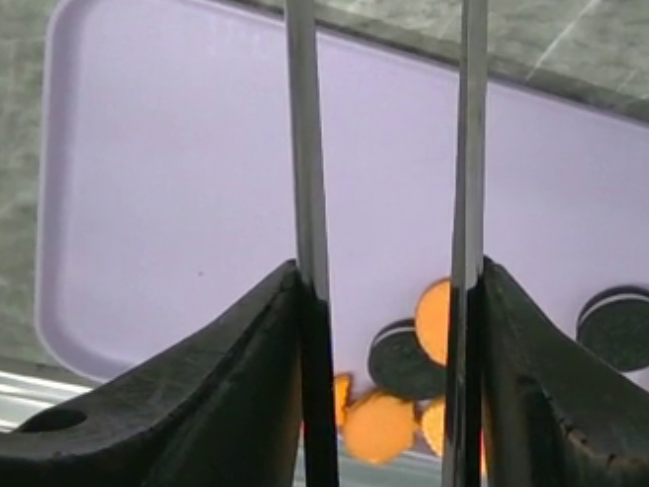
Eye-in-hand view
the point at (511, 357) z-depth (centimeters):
9.6
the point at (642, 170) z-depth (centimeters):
31.9
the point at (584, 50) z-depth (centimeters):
29.6
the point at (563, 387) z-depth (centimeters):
8.5
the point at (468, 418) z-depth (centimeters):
13.1
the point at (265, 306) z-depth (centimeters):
12.0
